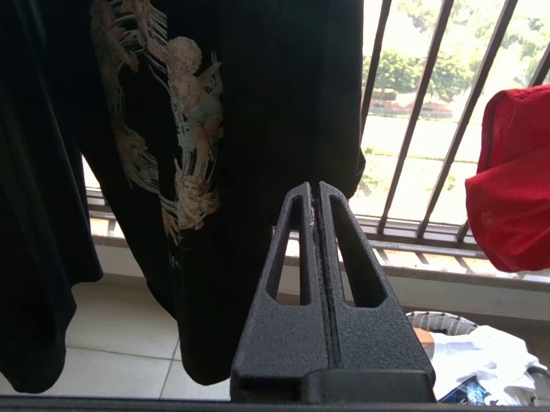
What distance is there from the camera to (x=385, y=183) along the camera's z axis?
120.8 cm

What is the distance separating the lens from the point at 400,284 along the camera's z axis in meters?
1.251

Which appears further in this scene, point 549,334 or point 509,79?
point 549,334

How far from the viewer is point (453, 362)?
87.3 centimetres

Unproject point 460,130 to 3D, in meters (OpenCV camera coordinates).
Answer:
(0.529, -0.215, 1.050)

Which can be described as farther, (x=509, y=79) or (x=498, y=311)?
(x=498, y=311)

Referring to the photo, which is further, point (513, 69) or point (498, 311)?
point (498, 311)

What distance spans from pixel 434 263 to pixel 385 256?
0.166 m

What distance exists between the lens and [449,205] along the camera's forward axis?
48.45 inches

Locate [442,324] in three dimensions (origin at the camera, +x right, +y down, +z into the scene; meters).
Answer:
(0.458, 0.323, 0.999)

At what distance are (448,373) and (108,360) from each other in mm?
1032

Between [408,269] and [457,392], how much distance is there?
17.67 inches

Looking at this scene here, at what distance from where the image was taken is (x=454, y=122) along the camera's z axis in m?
1.050

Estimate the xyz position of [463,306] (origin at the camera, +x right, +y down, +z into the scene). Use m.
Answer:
(0.679, 0.362, 1.313)

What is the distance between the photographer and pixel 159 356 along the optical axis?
4.063 ft

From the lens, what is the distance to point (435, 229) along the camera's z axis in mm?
1271

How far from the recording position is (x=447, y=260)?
1239 millimetres

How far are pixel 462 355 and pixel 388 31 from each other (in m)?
0.821

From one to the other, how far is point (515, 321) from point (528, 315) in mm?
52

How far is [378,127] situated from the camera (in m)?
1.094

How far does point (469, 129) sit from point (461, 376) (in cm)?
65.8
